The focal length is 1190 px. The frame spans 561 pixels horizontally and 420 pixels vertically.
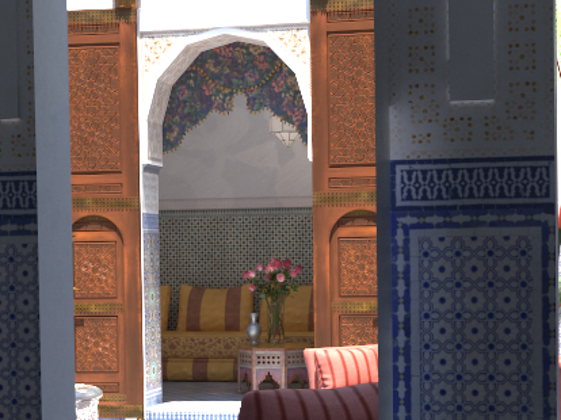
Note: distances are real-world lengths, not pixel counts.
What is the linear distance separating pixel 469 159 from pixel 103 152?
5.31m

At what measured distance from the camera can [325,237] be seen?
6942 mm

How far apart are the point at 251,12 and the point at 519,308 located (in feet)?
17.1

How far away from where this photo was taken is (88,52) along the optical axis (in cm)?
735

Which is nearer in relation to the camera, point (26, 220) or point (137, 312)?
point (26, 220)

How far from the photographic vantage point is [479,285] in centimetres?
219

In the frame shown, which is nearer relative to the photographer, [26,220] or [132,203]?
[26,220]

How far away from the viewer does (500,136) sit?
2.19m

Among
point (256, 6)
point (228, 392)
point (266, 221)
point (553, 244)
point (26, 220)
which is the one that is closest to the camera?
point (553, 244)

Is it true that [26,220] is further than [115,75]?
No

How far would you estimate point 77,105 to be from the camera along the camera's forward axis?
7356 millimetres

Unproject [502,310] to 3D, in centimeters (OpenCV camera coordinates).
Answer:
(41, 19, 218)

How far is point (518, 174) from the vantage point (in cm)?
218

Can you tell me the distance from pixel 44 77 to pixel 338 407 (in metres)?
1.23

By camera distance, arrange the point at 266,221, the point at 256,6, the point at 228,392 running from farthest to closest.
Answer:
the point at 266,221
the point at 228,392
the point at 256,6

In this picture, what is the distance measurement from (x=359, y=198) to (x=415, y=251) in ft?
15.4

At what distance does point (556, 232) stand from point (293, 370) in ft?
19.5

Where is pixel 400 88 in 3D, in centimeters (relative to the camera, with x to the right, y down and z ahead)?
(23, -23, 224)

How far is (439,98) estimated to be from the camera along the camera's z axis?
222 centimetres

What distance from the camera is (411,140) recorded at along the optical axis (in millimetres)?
2235

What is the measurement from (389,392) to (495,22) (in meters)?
0.71

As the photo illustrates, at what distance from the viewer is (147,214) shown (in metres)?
7.39

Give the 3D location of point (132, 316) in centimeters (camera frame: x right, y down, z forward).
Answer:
(-90, 65, 724)
